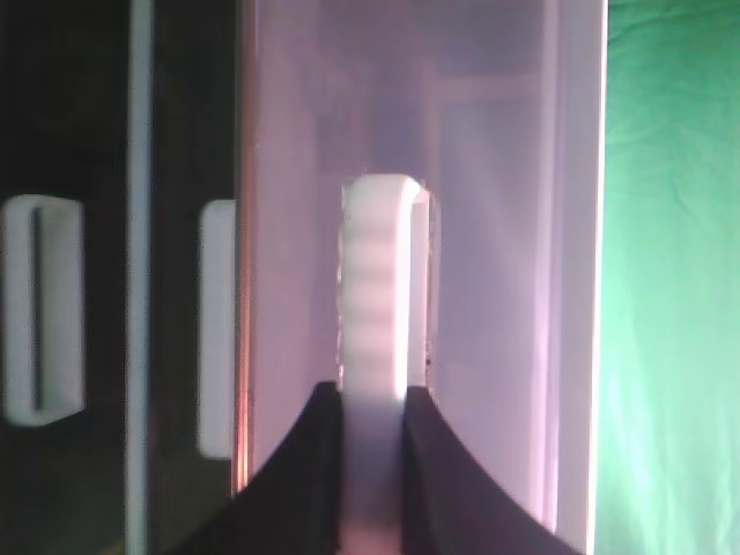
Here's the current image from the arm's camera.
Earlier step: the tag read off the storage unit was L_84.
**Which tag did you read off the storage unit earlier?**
L_84

**Say the depth of the drawer located at (497,231). Give it in cm. Number only.**
21.7

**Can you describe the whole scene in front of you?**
A pale, pinkish translucent panel with a white handle fills the middle of my view, with a rounded pale piece and dark gripper parts in front of it. On the left is a dark area with more white handles and a light strip, and on the right is a wrinkled green surface.

**Depth-wise, which is further back, point (564,28) or point (72,417)?**
point (72,417)

**How far off is point (641,279) from whoever took this picture? Give it in cm. Number only.**
42.1

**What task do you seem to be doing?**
I seem to be opening or closing a drawer.

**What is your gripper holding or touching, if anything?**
It seems to be at a white handle

